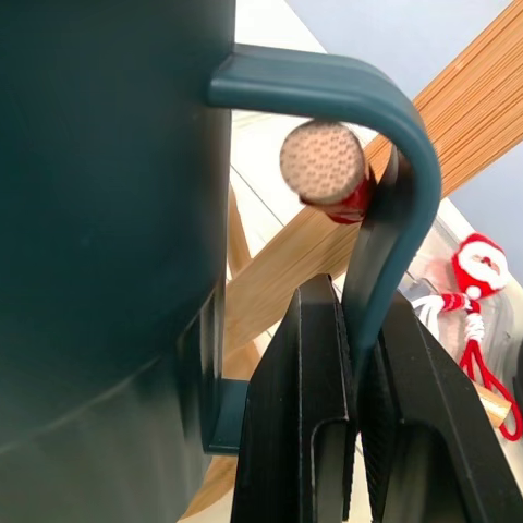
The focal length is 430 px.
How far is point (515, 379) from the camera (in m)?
0.367
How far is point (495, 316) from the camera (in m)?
0.403
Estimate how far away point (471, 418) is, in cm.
6.1
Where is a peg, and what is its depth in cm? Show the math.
Pixel: (323, 163)
Opposite edges: (309, 205), (351, 131)
Size in pixels = sqrt((351 - 309)^2 + (205 - 131)^2) = 85 px
Physical size: about 1.2 cm
Depth = focal length * physical size / size in pixels = 430 * 1.2 / 85 = 6.1 cm
